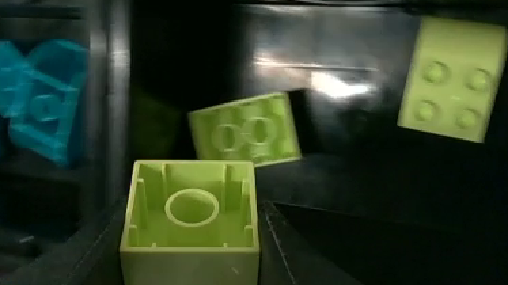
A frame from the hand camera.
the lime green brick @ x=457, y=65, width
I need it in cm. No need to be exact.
3 cm
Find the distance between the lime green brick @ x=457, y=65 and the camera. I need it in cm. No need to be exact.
21 cm
